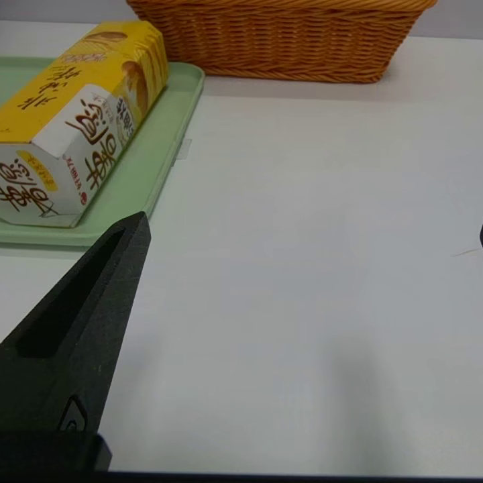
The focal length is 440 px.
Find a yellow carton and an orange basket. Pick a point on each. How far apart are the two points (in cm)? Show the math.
Yellow carton: pixel (39, 155), depth ≈ 23.3 cm
Orange basket: pixel (328, 41), depth ≈ 40.9 cm
Gap in the image plane ≈ 22.8 cm
Depth gap = 40.9 - 23.3 = 17.6 cm
Distance = sqrt(gap in the image plane^2 + depth gap^2) = sqrt(22.8^2 + 17.6^2) = 28.8 cm
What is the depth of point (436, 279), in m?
0.252
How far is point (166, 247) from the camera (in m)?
0.266
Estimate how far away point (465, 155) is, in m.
0.352
